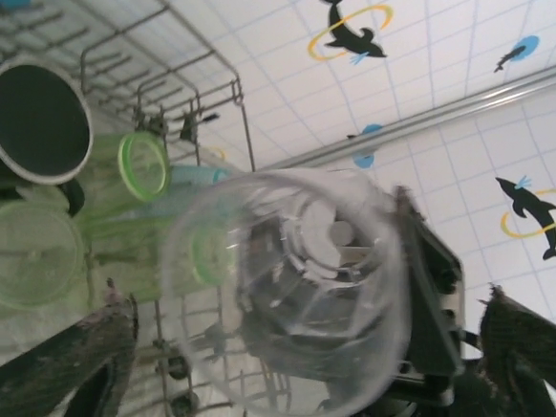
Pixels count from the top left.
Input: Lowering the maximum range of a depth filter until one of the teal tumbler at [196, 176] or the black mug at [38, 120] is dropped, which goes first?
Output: the teal tumbler
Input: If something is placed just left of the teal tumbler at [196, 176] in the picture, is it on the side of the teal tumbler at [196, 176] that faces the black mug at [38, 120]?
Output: yes
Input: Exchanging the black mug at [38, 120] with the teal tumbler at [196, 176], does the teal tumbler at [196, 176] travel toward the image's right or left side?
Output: left
